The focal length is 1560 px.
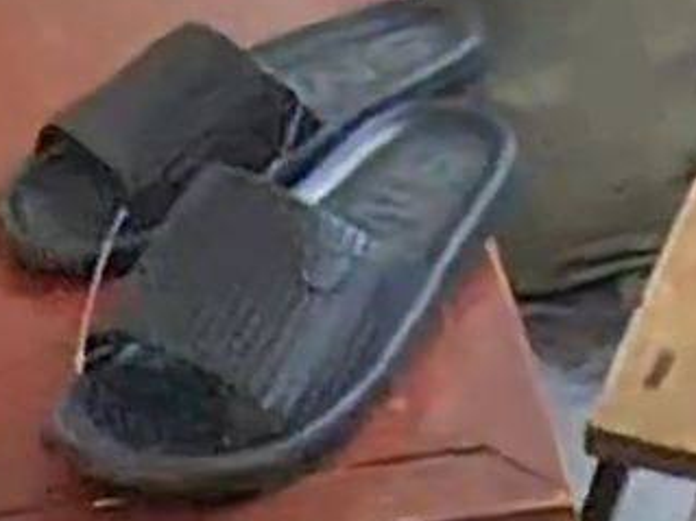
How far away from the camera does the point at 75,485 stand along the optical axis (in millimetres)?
616

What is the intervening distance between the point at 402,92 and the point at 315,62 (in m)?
0.059

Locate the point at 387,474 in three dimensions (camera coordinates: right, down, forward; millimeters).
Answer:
(15, 84, 614)

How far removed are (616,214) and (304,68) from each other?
3.912ft

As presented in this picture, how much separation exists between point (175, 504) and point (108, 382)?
57 mm

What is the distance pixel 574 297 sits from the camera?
2020 mm

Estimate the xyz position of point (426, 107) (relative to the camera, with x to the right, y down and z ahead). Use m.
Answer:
(0.038, -0.075, 0.774)

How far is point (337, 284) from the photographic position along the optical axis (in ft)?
2.141

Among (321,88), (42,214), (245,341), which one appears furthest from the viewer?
(321,88)

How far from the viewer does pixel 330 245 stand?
0.656m

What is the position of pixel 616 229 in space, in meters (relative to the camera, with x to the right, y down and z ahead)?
(0.336, -0.038, 1.980)

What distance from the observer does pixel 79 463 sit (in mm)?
617

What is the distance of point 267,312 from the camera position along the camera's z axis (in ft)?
2.078

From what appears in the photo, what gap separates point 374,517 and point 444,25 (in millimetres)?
335

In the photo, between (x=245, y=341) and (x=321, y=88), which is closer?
(x=245, y=341)

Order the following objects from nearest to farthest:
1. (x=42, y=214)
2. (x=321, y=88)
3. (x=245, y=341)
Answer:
(x=245, y=341) → (x=42, y=214) → (x=321, y=88)

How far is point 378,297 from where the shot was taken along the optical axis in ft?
2.153

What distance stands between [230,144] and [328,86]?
3.06 inches

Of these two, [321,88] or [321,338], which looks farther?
[321,88]

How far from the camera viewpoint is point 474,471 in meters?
0.617

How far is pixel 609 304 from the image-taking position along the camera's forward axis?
204.4 centimetres

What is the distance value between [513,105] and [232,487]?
3.872 feet
